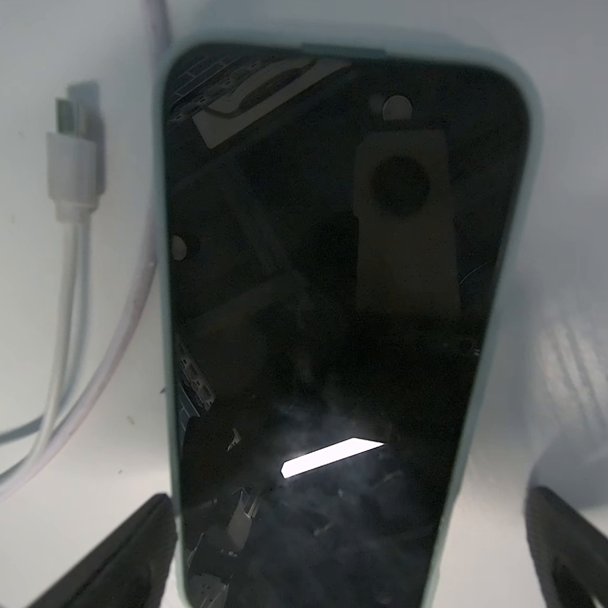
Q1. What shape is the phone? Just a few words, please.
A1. Rectangle with rounded corners

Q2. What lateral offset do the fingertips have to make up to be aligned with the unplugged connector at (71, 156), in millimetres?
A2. 66 mm to the left

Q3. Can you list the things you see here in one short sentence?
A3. A phone in a pale case, a white cable with its plug, and dark gripper tips at the lower edges are on or above a white surface.

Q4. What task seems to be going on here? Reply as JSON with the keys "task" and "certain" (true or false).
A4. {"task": "possibly picking up the phone or plugging in a charging cable", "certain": false}

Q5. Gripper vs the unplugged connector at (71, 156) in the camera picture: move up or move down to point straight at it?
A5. up

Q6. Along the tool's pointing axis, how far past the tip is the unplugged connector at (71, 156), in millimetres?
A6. ~28 mm

